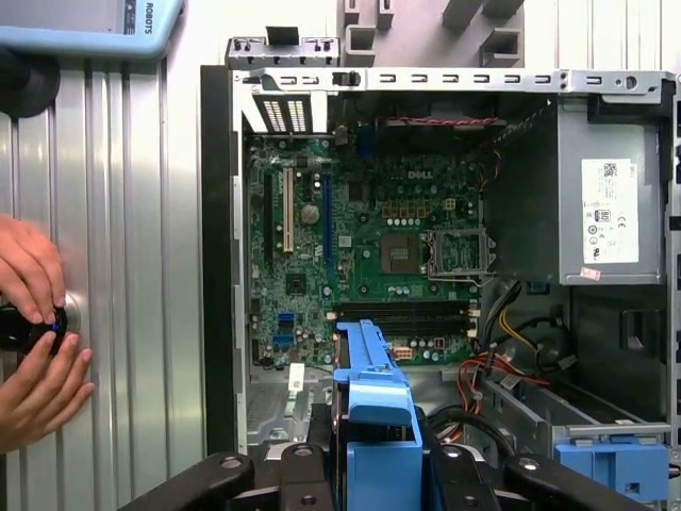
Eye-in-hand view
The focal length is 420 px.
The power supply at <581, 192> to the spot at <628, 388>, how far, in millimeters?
193 mm.
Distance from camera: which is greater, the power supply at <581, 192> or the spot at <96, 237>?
The spot at <96, 237>.
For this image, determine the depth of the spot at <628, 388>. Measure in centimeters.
37.2 cm.
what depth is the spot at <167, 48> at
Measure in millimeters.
437 mm.
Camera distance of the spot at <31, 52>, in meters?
0.424 m.
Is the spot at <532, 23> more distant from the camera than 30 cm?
Yes.
